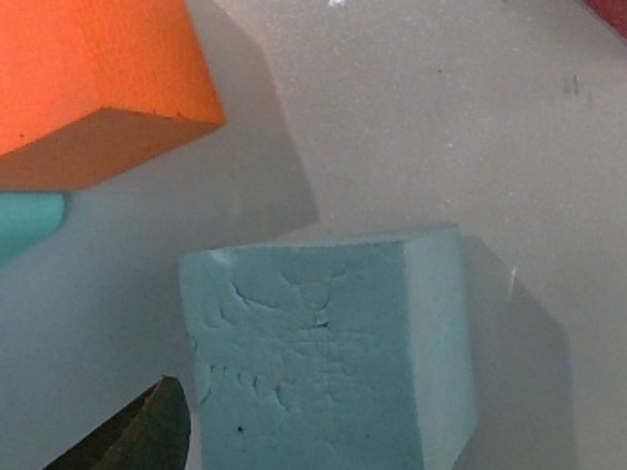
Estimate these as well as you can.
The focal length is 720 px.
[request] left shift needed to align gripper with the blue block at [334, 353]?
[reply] yes
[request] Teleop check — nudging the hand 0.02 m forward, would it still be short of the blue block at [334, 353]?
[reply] yes
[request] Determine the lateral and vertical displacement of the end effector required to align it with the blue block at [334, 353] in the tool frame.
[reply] 0.024 m to the left, 0.030 m down
